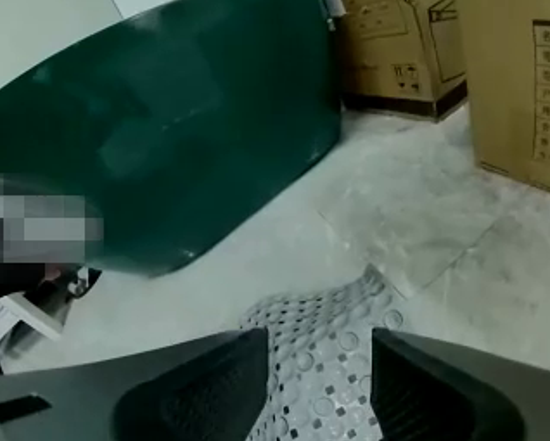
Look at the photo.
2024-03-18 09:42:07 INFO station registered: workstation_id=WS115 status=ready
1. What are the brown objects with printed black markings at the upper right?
Cardboard boxes
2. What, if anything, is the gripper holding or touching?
A grey perforated rubber-like mat
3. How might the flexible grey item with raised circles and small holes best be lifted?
Pinch a raised edge or fold
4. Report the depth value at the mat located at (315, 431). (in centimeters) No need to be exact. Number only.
24
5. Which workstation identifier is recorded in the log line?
WS115
